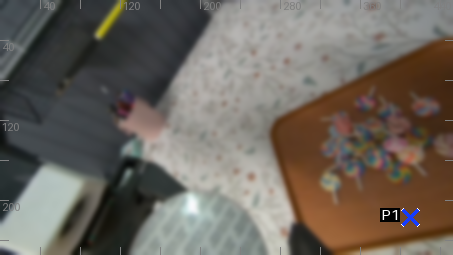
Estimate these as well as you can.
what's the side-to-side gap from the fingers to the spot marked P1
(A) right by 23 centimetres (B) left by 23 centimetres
A

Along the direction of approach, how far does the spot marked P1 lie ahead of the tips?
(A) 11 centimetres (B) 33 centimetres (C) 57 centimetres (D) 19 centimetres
A

